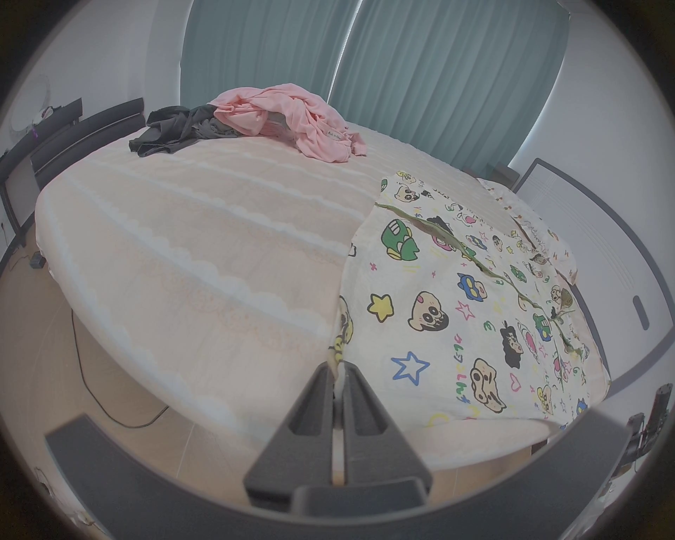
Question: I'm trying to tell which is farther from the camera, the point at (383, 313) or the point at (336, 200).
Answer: point at (336, 200)

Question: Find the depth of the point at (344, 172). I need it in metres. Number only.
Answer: 0.317

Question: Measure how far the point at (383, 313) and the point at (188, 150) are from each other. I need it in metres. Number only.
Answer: 0.432

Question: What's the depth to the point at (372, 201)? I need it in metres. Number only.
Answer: 0.257

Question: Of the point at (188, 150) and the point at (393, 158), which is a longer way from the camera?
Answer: point at (393, 158)

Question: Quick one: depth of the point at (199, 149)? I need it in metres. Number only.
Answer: 0.260

